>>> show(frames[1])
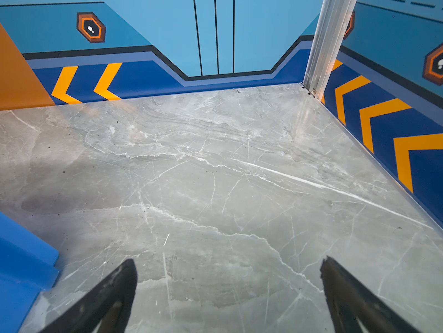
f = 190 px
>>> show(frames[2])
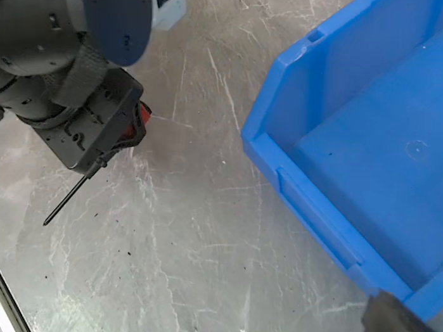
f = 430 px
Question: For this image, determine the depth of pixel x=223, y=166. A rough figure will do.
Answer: Around 38 centimetres.

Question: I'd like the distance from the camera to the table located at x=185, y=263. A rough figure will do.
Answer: Around 35 centimetres.

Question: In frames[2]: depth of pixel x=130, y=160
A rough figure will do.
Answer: Around 39 centimetres.

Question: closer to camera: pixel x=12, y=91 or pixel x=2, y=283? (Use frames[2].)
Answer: Pixel x=12, y=91.

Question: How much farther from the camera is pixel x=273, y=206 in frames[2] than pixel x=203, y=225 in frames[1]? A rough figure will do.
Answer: 16 centimetres.

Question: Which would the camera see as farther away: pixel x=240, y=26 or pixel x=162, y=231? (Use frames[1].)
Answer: Pixel x=240, y=26.

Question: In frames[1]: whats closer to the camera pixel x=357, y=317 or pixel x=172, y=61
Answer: Pixel x=357, y=317.

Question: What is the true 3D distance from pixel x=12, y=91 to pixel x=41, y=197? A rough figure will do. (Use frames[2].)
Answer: Around 19 centimetres.

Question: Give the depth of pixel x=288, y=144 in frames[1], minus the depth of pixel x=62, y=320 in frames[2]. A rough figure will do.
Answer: -6 centimetres.

